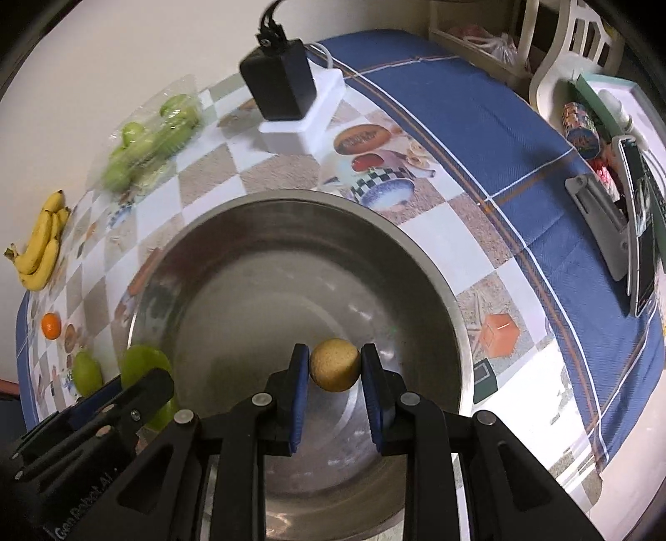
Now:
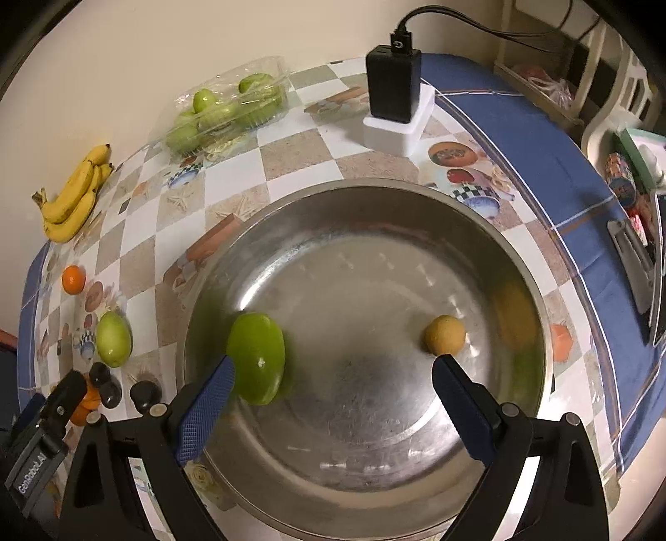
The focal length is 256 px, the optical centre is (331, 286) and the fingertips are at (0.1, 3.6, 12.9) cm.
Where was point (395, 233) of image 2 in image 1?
[292, 243]
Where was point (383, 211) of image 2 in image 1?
[274, 223]
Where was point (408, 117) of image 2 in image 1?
[300, 113]
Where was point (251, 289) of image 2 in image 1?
[173, 320]
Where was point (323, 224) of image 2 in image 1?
[224, 246]
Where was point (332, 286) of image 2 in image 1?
[239, 306]
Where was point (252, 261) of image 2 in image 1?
[170, 294]
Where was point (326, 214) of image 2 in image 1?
[223, 237]
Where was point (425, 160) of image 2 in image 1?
[329, 153]
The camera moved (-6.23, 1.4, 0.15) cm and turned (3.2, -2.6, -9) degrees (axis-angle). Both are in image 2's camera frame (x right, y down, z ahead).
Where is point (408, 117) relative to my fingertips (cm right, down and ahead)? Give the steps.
In image 1: (300, 113)
Lens distortion: too large to triangulate
Estimated depth ≈ 17.8 cm
Right of the camera ≈ 6.6 cm
Down from the camera ≈ -14.5 cm
From the fingertips = (right, down, depth) − fingertips = (6.6, -14.5, 17.8) − (0.1, 3.6, 12.9) = (6.5, -18.1, 4.9) cm
Is that point where the fingertips would close? no
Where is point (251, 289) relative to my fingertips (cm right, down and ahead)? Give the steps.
In image 1: (173, 320)
Lens distortion: too large to triangulate
Estimated depth ≈ 17.7 cm
Right of the camera ≈ -5.8 cm
Down from the camera ≈ 0.2 cm
From the fingertips = (right, down, depth) − fingertips = (-5.8, 0.2, 17.7) − (0.1, 3.6, 12.9) = (-5.9, -3.4, 4.8) cm
Is that point where the fingertips would close? no
